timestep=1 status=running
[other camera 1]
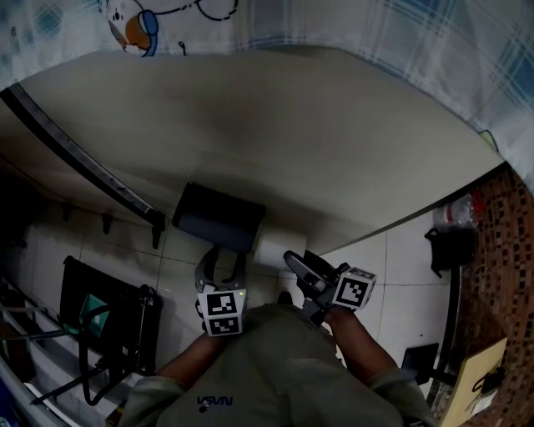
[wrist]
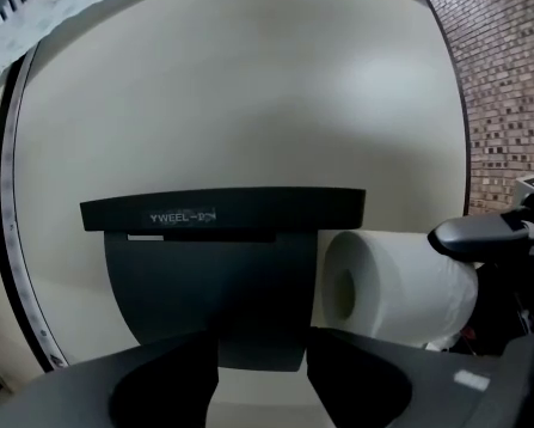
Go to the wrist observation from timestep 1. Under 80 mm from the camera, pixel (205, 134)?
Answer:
no
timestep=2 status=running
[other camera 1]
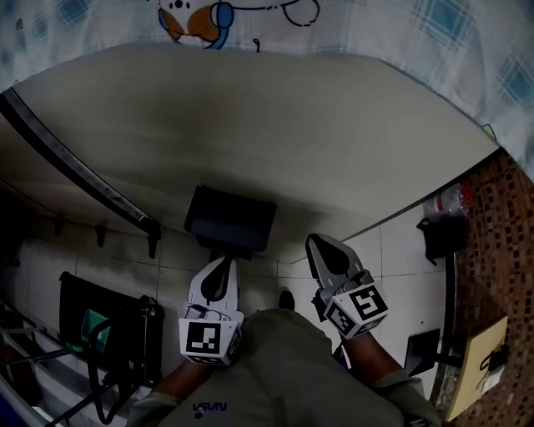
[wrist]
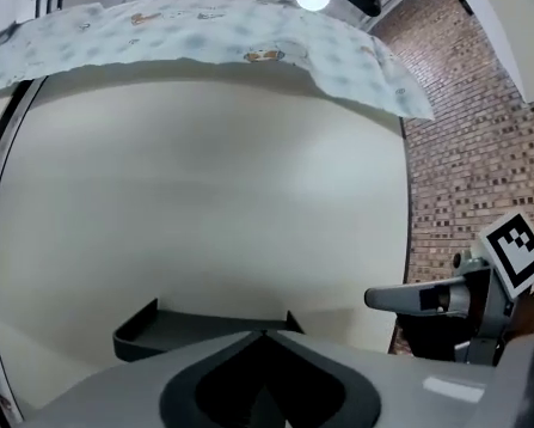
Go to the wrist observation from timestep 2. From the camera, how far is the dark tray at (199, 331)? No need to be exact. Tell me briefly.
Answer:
Roughly 152 mm.
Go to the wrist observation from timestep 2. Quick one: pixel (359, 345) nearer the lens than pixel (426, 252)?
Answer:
yes
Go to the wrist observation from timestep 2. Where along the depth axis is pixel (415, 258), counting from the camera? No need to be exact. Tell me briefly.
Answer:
About 1526 mm from the camera.
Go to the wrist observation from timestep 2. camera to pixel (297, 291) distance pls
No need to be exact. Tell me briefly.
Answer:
228 mm, roughly.
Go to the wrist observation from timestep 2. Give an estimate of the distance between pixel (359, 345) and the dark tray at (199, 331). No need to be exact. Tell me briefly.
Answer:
roughly 258 mm
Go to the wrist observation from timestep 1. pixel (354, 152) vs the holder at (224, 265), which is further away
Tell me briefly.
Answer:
That would be pixel (354, 152).
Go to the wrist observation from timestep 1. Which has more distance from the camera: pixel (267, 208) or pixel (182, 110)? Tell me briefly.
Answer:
Pixel (182, 110), it's more distant.
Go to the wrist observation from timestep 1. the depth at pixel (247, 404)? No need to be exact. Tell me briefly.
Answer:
Maybe 205 mm.
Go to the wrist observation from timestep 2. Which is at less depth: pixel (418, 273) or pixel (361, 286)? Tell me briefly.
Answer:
The closer one is pixel (361, 286).
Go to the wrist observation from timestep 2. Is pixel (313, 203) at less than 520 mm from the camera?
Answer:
yes
